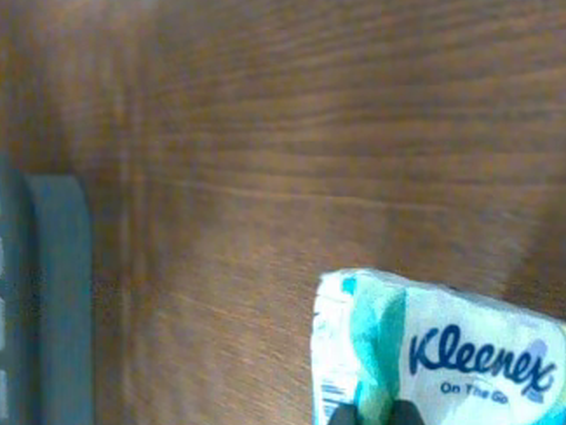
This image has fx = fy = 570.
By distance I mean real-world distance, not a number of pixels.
The Euclidean distance from the spot at pixel (166, 122) to the spot at pixel (437, 302) measures 19.7 centimeters.
The camera sees the spot at pixel (131, 246) at a depth of 30.1 centimeters.
The spot at pixel (556, 411) sits 10.1 centimeters from the camera.
The range from the camera to the spot at pixel (437, 302) is 9.6 centimeters.
A string stretched from the spot at pixel (131, 246) to the spot at pixel (556, 411) would measure 23.8 centimeters.
The camera is separated from the spot at pixel (166, 122) by 26.8 centimeters.
Of the pair the spot at pixel (296, 398) and the spot at pixel (98, 422), the one farther out is the spot at pixel (98, 422).
